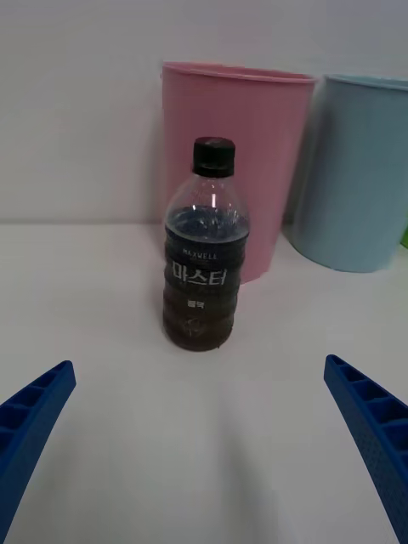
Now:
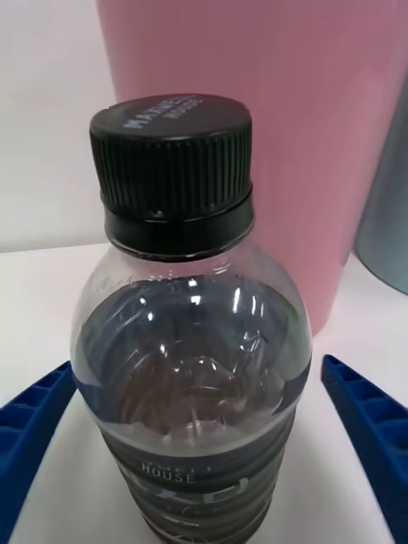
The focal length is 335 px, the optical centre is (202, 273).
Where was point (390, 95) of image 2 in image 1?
[293, 144]
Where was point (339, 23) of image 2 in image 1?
[268, 114]
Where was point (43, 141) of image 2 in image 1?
[94, 150]
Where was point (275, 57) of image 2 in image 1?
[243, 124]
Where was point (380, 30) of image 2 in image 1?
[285, 118]
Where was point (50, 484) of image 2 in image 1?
[112, 328]
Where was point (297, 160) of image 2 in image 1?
[251, 167]
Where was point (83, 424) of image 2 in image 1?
[126, 307]
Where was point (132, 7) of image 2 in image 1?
[185, 96]
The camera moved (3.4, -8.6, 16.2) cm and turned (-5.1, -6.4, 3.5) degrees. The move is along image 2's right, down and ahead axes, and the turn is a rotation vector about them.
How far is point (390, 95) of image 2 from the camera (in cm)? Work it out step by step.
Match in image 1: (293, 144)
Lens distortion: small
With the camera's turn undone = (293, 144) rotated by (5.1, 6.4, -3.5) degrees = (330, 96)
Disparity in x = 330 - 390 = -60 px
Pixels from centre = 330 - 202 = 128 px
Depth = (focal length * move right - pixels from centre * move ahead) / disparity = (335 * 3.4 - 128 * 16.2) / (-60) = (1139 - 2073.6) / (-60) = -934.6 / (-60) = 15.6 cm
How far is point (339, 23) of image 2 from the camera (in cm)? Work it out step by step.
Match in image 1: (268, 114)
Lens distortion: small
With the camera's turn undone = (268, 114) rotated by (5.1, 6.4, -3.5) degrees = (301, 65)
Disparity in y = 65 - 23 = 42 px
Pixels from centre = 65 - 273 = -208 px
Depth = (focal length * move down - pixels from centre * move ahead) / disparity = (335 * (-8.6) - (-208) * 16.2) / 42 = (-2881 - (-3369.6)) / 42 = 488.6 / 42 = 11.6 cm
